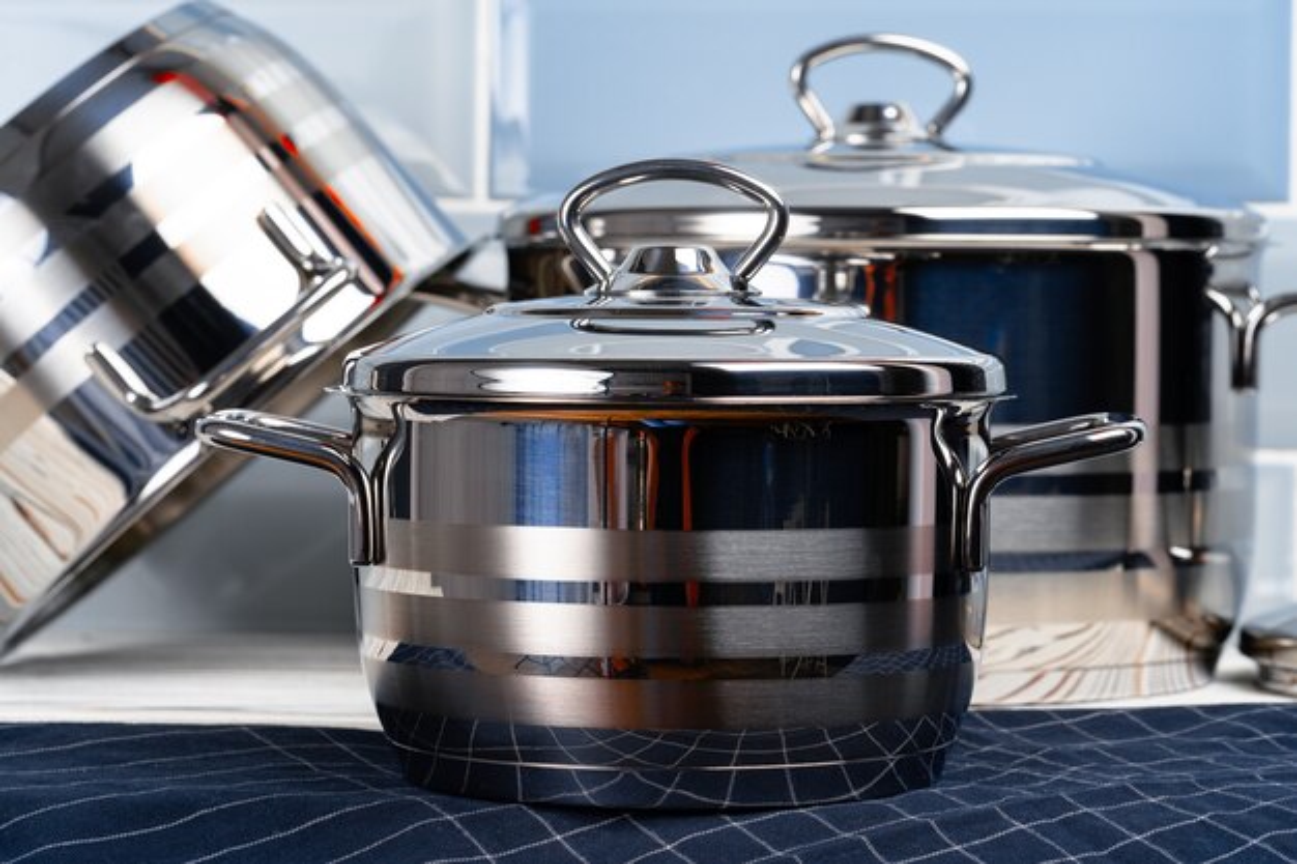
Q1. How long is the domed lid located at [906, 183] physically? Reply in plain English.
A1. About 0.242 m, I think.

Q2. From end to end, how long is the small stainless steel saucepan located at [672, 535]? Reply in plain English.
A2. Somewhere around 0.250 m.

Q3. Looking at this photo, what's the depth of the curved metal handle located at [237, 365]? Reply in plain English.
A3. Roughly 1.020 m.

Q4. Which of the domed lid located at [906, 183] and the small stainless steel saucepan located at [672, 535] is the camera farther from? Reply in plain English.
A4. I'd go with the domed lid.

